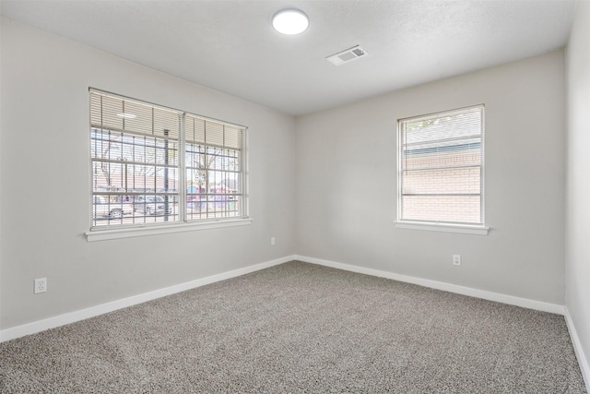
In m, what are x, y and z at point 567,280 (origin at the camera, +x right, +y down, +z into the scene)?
(2.45, 0.75, 2.63)

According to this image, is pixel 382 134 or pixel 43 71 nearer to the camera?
pixel 43 71

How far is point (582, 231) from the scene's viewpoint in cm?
197

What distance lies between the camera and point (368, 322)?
8.54ft

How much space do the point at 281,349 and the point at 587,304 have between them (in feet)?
6.55

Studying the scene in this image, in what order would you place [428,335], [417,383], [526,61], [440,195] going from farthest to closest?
[440,195] → [526,61] → [428,335] → [417,383]

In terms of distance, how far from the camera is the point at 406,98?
12.3ft

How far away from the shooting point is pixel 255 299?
3178 millimetres

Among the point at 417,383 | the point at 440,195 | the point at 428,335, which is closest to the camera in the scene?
the point at 417,383

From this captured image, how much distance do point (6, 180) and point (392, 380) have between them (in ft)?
10.3

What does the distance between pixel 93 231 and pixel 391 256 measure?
3.42 metres

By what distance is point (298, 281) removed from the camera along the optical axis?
3807 millimetres

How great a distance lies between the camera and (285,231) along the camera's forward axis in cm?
488

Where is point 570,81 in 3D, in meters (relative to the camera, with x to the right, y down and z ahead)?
(2.31, -0.97, 2.46)

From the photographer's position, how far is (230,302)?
3090 millimetres

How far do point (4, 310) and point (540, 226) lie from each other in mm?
4707

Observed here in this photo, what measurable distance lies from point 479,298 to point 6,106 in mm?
4696

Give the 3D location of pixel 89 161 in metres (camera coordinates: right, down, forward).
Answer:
(-1.92, -0.34, 2.74)

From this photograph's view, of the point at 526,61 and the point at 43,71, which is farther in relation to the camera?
the point at 526,61

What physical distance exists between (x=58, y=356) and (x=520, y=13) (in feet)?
13.7

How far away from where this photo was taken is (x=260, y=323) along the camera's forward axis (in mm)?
2596

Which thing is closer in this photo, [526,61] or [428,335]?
[428,335]

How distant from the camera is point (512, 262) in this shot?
3006 mm
